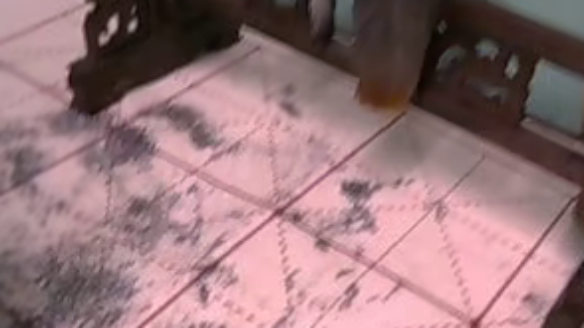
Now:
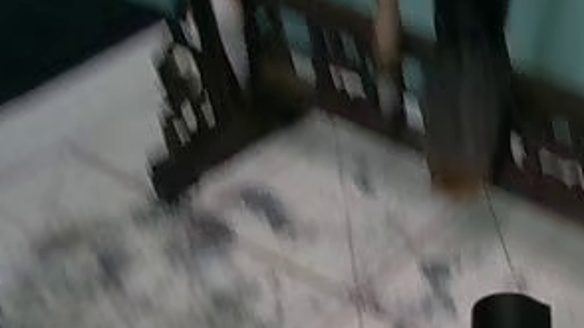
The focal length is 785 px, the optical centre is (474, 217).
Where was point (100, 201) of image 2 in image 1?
[14, 106]
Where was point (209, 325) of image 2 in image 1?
[126, 227]
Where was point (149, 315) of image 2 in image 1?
[64, 216]
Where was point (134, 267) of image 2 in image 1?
[48, 170]
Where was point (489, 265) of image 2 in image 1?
[408, 184]
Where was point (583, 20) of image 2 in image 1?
out of view
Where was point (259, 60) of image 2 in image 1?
out of view
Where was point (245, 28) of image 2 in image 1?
out of view
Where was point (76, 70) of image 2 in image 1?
out of view
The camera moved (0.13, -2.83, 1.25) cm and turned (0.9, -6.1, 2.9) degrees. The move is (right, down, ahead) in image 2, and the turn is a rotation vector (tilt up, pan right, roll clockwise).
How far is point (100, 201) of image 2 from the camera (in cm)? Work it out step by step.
Match in image 1: (14, 106)
Lens distortion: small
Without the rotation = (14, 106) rotated by (-0.9, 6.1, -2.9) degrees = (116, 144)
Parallax in y = 144 - 201 = -57 px
Pixels from centre = 144 - 217 = -73 px
Depth = (focal length · move down - pixels from centre · move ahead) / parallax = (785 · (-2.83) - (-73) · 1.25) / (-57) = (-2221.55 - (-91.25)) / (-57) = -2130.3 / (-57) = 37.4 cm
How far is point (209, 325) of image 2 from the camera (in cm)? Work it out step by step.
Match in image 1: (126, 227)
Lens distortion: small
Without the rotation = (126, 227) rotated by (-0.9, 6.1, -2.9) degrees = (223, 254)
Parallax in y = 254 - 325 = -71 px
Pixels from centre = 254 - 217 = 37 px
Depth = (focal length · move down - pixels from centre · move ahead) / parallax = (785 · (-2.83) - 37 · 1.25) / (-71) = (-2221.55 - 46.25) / (-71) = -2267.8 / (-71) = 31.9 cm
